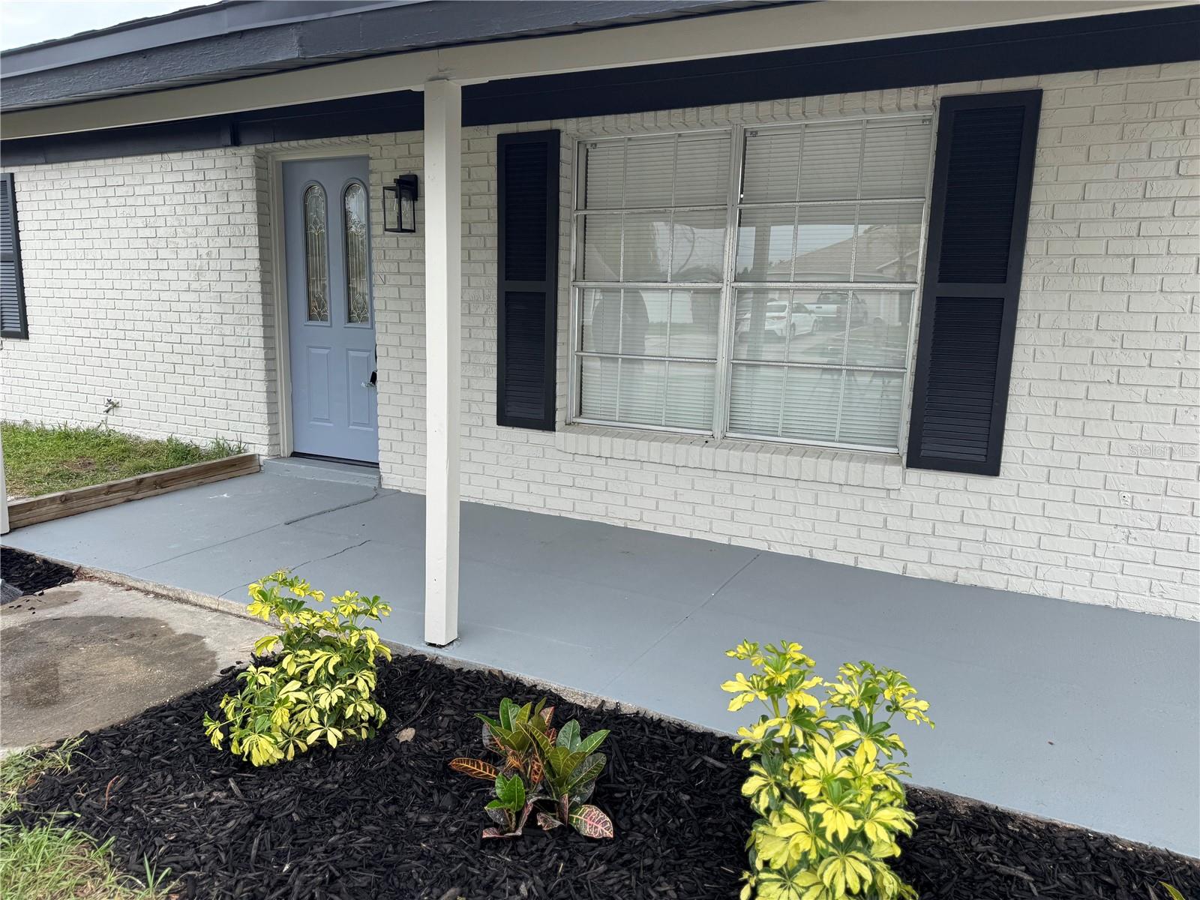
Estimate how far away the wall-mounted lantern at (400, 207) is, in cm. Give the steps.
Endpoints: (402, 174), (400, 234)
Real span ≈ 35.4 cm
Apparent span = √((402 - 400)² + (234 - 174)²) = 60 px
Focal length ≈ 830 px
Distance from the camera = focal length × real span / apparent span = 830 × 35.4 / 60 = 489.7 cm
